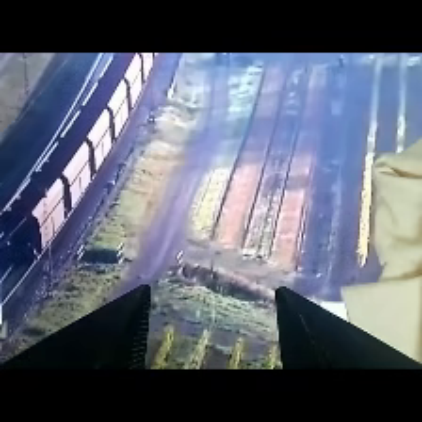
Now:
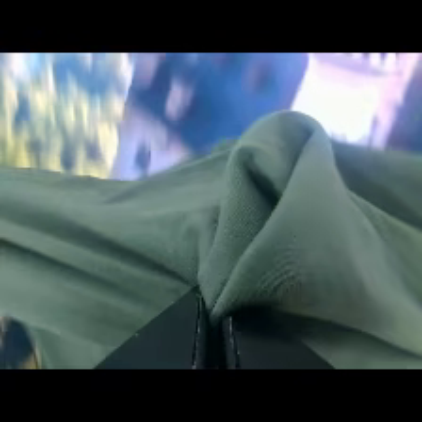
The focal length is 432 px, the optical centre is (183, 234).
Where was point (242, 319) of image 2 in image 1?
on the gripper
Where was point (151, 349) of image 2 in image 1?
on the gripper
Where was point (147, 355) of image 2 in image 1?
on the gripper
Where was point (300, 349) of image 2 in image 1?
on the gripper
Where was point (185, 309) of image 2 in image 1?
on the gripper
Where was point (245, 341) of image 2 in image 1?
on the gripper
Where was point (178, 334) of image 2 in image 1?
on the gripper
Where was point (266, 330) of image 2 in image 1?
on the gripper
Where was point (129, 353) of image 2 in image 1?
on the gripper
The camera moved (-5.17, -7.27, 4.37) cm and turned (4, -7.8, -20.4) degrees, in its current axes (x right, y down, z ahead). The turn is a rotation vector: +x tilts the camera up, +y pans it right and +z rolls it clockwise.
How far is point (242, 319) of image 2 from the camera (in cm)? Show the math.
In image 1: it moves with the camera, so can't triangulate
Estimated depth ~ 13.2 cm
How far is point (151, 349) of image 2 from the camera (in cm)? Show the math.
In image 1: it moves with the camera, so can't triangulate
Estimated depth ~ 11.0 cm
